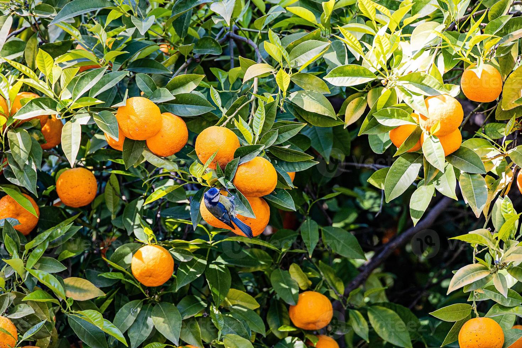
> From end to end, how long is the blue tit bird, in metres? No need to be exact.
0.1
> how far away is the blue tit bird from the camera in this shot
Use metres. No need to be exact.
1.1
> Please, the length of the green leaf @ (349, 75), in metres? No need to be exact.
0.1
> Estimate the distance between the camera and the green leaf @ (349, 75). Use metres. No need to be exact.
1.3
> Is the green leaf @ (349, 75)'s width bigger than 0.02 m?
Yes
